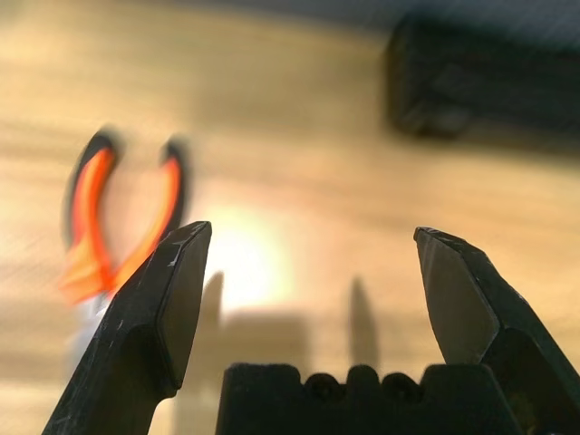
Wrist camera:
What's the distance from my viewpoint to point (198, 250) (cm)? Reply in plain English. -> Point (198, 250) lies at roughly 11.2 cm from the camera.
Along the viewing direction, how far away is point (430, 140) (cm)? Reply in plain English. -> The depth of point (430, 140) is 24.7 cm.
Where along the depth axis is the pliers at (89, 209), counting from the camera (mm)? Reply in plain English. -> Seen from the camera, the pliers at (89, 209) lies at a depth of 192 mm.
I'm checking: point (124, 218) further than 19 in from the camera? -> No
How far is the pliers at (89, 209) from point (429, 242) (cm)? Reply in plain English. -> The distance of the pliers at (89, 209) from point (429, 242) is about 17.0 cm.
